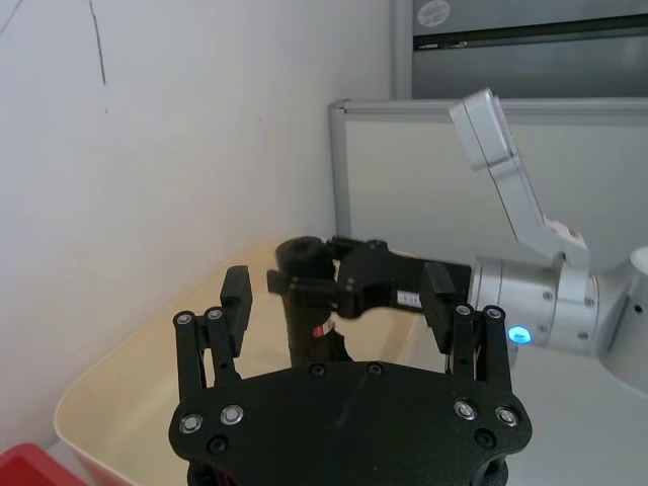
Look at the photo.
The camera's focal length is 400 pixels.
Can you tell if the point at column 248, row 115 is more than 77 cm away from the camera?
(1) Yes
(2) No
2
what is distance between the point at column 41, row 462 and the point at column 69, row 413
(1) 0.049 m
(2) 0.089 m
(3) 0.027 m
2
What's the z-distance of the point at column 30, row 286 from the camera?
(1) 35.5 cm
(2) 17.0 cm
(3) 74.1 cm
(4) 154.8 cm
1
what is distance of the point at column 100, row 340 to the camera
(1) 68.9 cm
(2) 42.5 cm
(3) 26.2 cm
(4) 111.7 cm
2
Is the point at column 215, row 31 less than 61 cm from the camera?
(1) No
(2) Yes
2
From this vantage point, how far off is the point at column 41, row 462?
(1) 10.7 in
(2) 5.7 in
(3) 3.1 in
1
